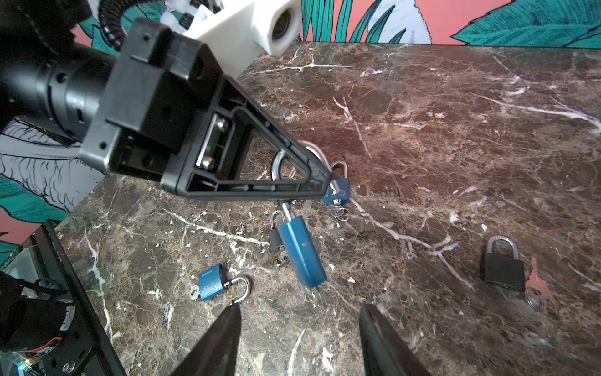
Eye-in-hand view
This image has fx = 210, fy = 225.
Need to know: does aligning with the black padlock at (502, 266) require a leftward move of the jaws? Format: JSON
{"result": false}
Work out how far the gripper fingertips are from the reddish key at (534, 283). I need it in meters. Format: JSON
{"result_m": 0.26}
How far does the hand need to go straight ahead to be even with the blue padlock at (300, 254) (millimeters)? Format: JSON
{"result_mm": 34}
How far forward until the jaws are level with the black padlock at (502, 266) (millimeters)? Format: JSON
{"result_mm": 96}
